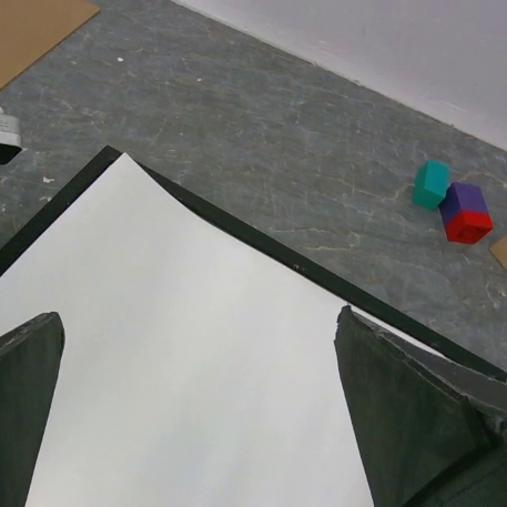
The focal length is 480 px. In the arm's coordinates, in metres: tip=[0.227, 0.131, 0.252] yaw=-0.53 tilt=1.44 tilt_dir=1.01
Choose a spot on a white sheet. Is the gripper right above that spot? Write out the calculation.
White sheet: pixel (200, 440)
Where the gripper would land: (149, 459)
Error right in the picture ≈ 0.039 m
Error up in the picture ≈ 0.015 m
Picture right, in the arm's axes = (cos(yaw), sin(yaw)) = (cos(-0.53), sin(-0.53)) = (0.863, -0.506)
Picture up, in the arm's axes = (-sin(yaw), cos(yaw)) = (0.506, 0.863)
Move = error right × picture right + error up × picture up = 0.039 × (0.863, -0.506) + 0.015 × (0.506, 0.863) = (0.041, -0.007) m
Target = tip + move = (0.227, 0.131) + (0.041, -0.007) = (0.268, 0.124) m
Distance to move = √(0.041² + (-0.007)²) = 0.042 m
Lined up (within 0.02 m)? 0.042 ≥ 0.02, so no
